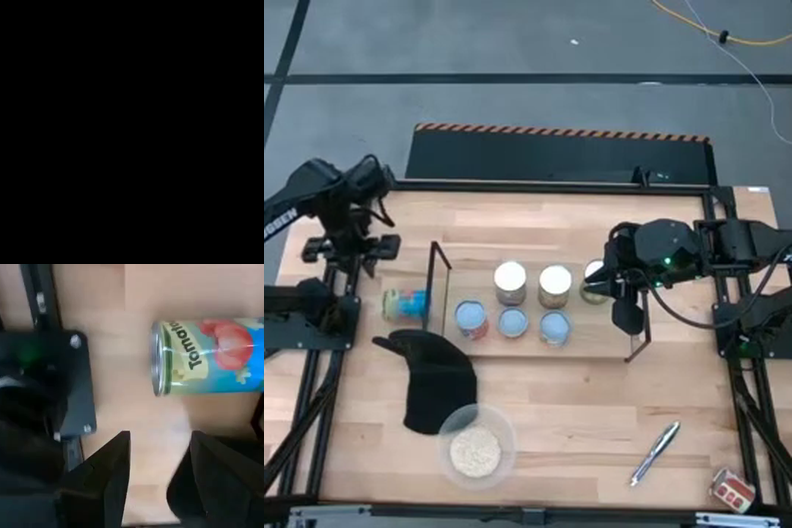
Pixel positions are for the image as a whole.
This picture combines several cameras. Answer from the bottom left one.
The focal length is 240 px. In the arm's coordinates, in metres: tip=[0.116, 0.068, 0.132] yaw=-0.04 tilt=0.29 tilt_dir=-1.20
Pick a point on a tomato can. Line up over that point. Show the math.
Tomato can: pixel (216, 355)
Where the gripper would land: (130, 331)
Error right in the image ~ 0.060 m
Error up in the image ~ 0.000 m
Image right, in the arm's axes = (cos(yaw), sin(yaw)) = (cos(-0.04), sin(-0.04)) = (0.999, -0.040)
Image up, in the arm's axes = (-sin(yaw), cos(yaw)) = (0.040, 0.999)
Move = error right * image right + error up * image up = 0.060 * (0.999, -0.040) + 0.000 * (0.040, 0.999) = (0.060, -0.002) m
New position = tip + move = (0.116, 0.068) + (0.060, -0.002) = (0.176, 0.066) m
Length of the move = sqrt(0.060**2 + (-0.002)**2) = 0.060 m
Lined up already (within 0.02 m)? 0.060 >= 0.02, so no
